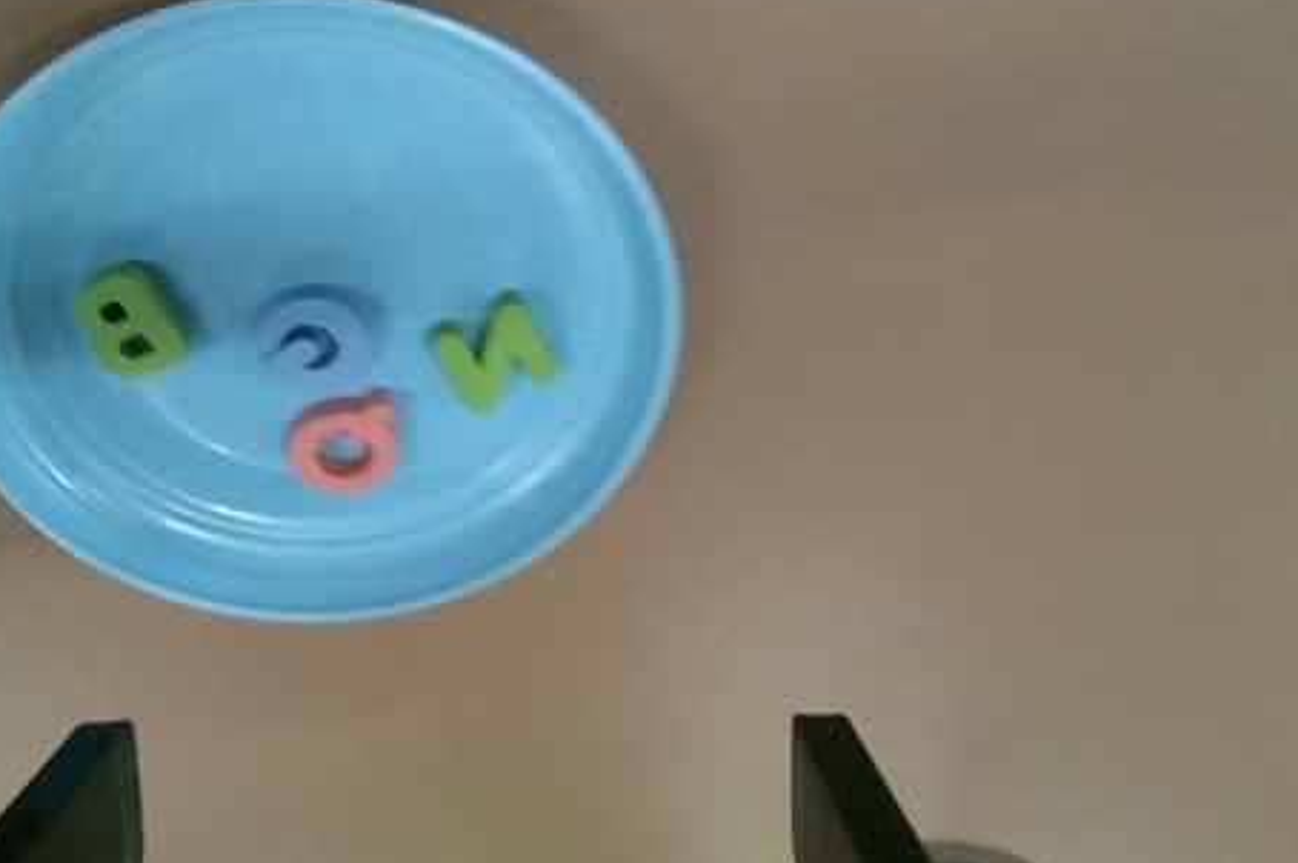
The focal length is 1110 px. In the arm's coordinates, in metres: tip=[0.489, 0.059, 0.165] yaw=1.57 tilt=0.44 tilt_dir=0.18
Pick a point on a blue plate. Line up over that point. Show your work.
Blue plate: pixel (261, 155)
Going straight down, the gripper lands at: (437, 233)
Offset right in the picture ≈ -0.044 m
Offset up in the picture ≈ 0.026 m
Picture right, in the arm's axes = (cos(yaw), sin(yaw)) = (cos(1.57), sin(1.57)) = (0.001, 1.000)
Picture up, in the arm's axes = (-sin(yaw), cos(yaw)) = (-1.000, 0.001)
Move = offset right × picture right + offset up × picture up = -0.044 × (0.001, 1.000) + 0.026 × (-1.000, 0.001) = (-0.026, -0.044) m
Goal = tip + move = (0.489, 0.059) + (-0.026, -0.044) = (0.463, 0.015) m
Length of the move = √((-0.026)² + (-0.044)²) = 0.051 m
Lined up before moving (within 0.02 m)? 0.051 ≥ 0.02, so no
